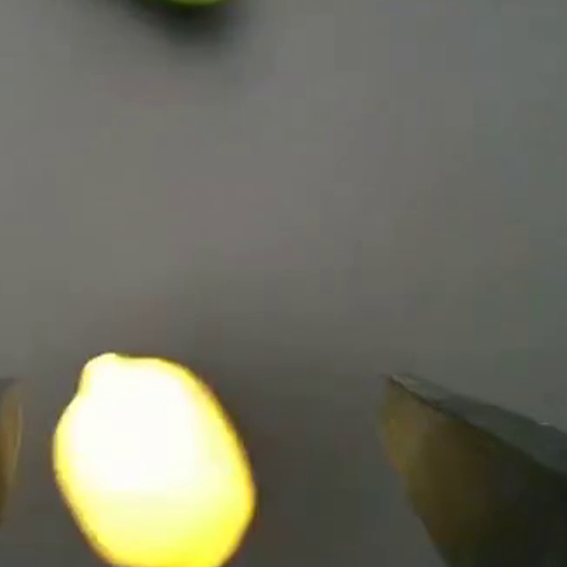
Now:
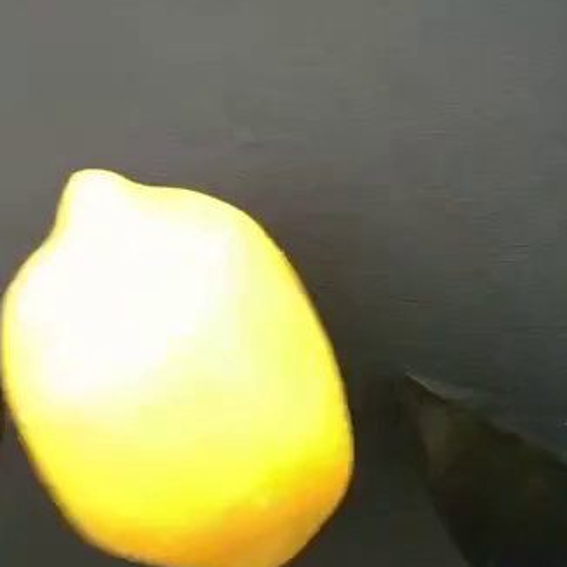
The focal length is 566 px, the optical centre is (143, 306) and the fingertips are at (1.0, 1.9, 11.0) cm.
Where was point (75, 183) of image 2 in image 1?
[92, 364]
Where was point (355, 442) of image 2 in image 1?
[258, 496]
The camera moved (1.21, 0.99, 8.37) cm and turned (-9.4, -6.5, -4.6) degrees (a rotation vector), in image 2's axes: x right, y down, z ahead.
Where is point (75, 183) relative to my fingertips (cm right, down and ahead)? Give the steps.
Match in image 1: (92, 364)
Lens distortion: small
Without the rotation = (92, 364) rotated by (9.4, 6.5, 4.6) degrees = (156, 269)
Shift in y = 269 - 183 = 86 px
Pixels from centre = 269 - 306 = -37 px
Depth = (focal length * move down - pixels from centre * move ahead) / shift = (566 * 0.99 - (-37) * 8.37) / 86 = (560.34 - (-309.69)) / 86 = 870.03 / 86 = 10.1 cm
Right of the camera = (x - centre x) * depth / focal length = (75 - 143) * 10.1 / 566 = -1.2 cm
Down from the camera = (y - centre y) * depth / focal length = (183 - 306) * 10.1 / 566 = -2.2 cm
From the fingertips = (right, down, depth) - fingertips = (-1.2, -2.2, 10.1) - (1.0, 1.9, 11.0) = (-2.2, -4.1, -0.9) cm
If I closed now, would that point be between the fingertips? no
